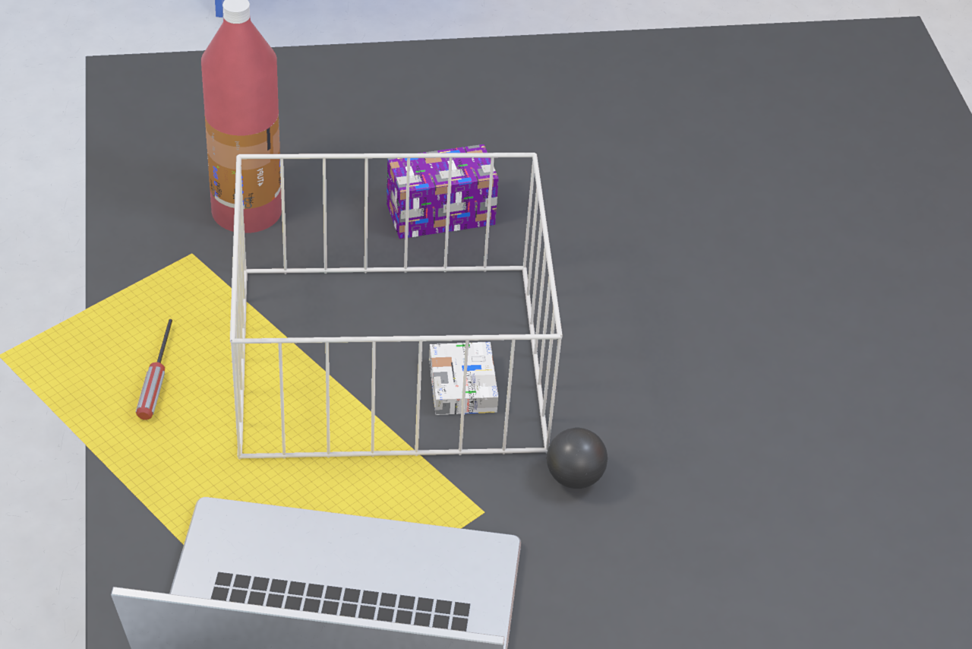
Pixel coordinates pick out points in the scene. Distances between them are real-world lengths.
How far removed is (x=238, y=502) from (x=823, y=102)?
3.442ft

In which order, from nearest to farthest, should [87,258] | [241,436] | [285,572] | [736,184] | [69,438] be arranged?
[285,572]
[241,436]
[87,258]
[736,184]
[69,438]

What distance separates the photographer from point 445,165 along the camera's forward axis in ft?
7.549

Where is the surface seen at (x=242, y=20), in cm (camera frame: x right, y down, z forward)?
(-27.8, -34.7, 212.2)

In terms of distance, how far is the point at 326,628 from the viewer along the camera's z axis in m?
1.646

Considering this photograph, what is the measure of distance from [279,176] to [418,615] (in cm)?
65.0

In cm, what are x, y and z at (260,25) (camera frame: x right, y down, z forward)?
(-45.1, -59.6, 371.3)

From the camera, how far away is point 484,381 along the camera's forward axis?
2.113 metres

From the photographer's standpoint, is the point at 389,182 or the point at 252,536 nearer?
the point at 252,536

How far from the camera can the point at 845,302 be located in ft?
7.472

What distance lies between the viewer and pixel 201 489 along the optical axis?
2015 millimetres

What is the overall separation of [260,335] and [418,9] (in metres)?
1.728

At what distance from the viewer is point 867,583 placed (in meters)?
1.971

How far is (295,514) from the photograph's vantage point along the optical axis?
6.499 ft

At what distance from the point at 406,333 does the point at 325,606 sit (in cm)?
41.5

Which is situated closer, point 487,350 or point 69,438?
point 487,350

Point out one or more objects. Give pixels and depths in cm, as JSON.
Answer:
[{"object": "ball", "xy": [577, 457], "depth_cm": 199.7}, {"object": "screwdriver", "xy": [153, 383], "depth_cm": 209.4}]

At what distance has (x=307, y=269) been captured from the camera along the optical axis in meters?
2.260
